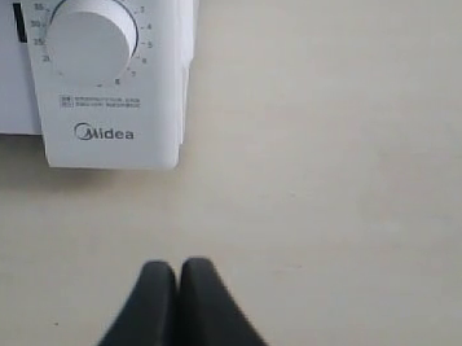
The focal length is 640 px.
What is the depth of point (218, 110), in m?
0.47
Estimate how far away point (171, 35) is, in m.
0.34
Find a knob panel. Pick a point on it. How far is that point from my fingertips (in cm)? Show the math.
Where the fingertips would meet: at (177, 305), depth ≈ 12.0 cm
Knob panel: at (92, 40), depth ≈ 31.9 cm
Ahead = object depth − fingertip depth = 31.9 − 12.0 = 19.9 cm
Right of the fingertips ≈ -4.3 cm
Down from the fingertips ≈ -7.9 cm
Total distance = √(ahead² + right² + down²) = √(19.9² + (-4.3)² + (-7.9)²) = 21.8 cm
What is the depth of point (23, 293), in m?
0.34
